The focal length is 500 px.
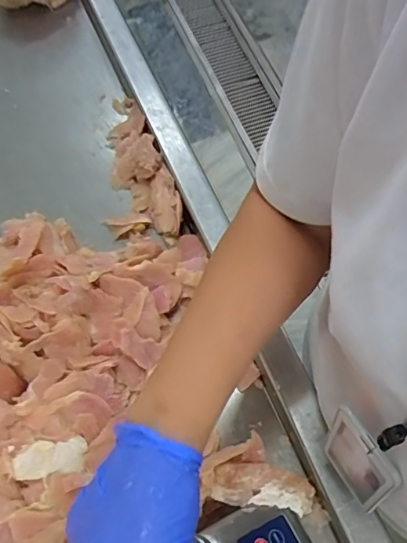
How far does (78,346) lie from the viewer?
1.802 ft

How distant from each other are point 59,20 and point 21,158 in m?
0.270

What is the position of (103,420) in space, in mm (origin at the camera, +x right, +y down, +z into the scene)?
(-100, 153, 503)

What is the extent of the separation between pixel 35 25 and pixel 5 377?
0.615 m

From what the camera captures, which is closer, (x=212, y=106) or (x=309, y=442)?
(x=309, y=442)

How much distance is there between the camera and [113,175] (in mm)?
694

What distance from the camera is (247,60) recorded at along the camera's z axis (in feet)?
6.558

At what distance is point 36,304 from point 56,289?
27 millimetres

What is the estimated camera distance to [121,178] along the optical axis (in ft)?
2.256

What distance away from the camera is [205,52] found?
6.705 feet

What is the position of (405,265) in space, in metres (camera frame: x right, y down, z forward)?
(0.099, -0.002, 0.236)

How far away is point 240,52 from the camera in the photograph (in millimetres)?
2032

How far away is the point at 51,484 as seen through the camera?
44.9 centimetres

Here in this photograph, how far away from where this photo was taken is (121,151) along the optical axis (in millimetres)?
705

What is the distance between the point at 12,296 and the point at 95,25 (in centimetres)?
50.9

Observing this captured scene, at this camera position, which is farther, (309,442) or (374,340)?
(309,442)

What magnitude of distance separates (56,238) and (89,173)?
117 millimetres

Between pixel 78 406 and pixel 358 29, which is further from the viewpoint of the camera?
pixel 78 406

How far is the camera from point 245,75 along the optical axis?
197.7 cm

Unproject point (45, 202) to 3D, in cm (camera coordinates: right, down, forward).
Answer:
(-20.8, -8.8, 70.5)

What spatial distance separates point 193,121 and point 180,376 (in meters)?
1.636

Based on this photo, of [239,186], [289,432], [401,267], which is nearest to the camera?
[401,267]

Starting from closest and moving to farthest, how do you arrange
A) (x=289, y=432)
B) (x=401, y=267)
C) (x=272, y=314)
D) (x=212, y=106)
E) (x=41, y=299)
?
(x=401, y=267) < (x=272, y=314) < (x=289, y=432) < (x=41, y=299) < (x=212, y=106)
